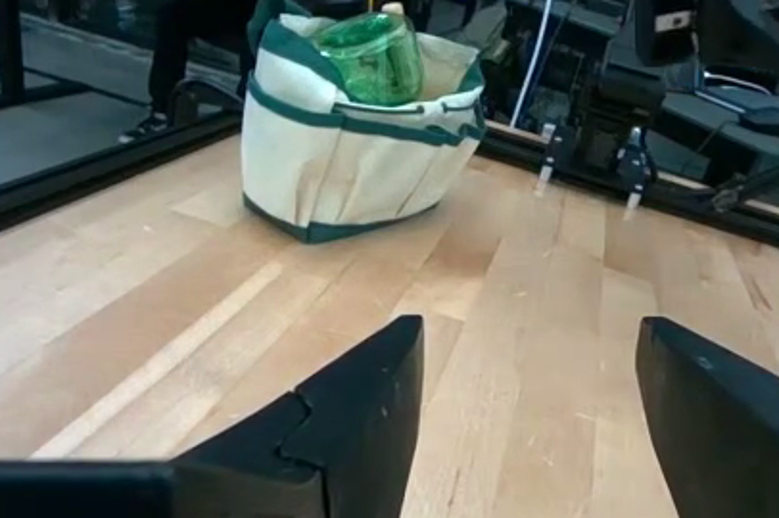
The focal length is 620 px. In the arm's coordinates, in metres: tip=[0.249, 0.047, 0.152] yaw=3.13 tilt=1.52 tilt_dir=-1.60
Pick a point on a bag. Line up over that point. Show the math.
Bag: at (354, 164)
Going straight down, the gripper lands: below the picture
Error right in the picture ≈ -0.075 m
Error up in the picture ≈ 0.338 m
Picture right, in the arm's axes = (cos(yaw), sin(yaw)) = (cos(3.13), sin(3.13)) = (-1.000, 0.012)
Picture up, in the arm's axes = (-sin(yaw), cos(yaw)) = (-0.012, -1.000)
Move = error right * picture right + error up * picture up = -0.075 * (-1.000, 0.012) + 0.338 * (-0.012, -1.000) = (0.071, -0.339) m
Target = tip + move = (0.249, 0.047) + (0.071, -0.339) = (0.320, -0.292) m
Distance to move = sqrt(0.071^2 + (-0.339)^2) = 0.346 m
Lined up to begin with (within 0.02 m)? 0.346 >= 0.02, so no
